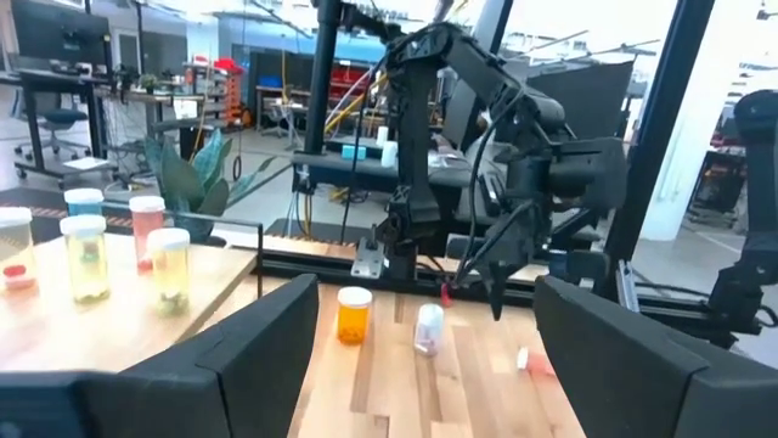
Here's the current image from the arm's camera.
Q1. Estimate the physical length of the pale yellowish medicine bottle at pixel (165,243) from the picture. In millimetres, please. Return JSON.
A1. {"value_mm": 64}

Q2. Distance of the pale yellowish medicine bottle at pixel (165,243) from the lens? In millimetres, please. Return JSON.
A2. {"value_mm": 275}

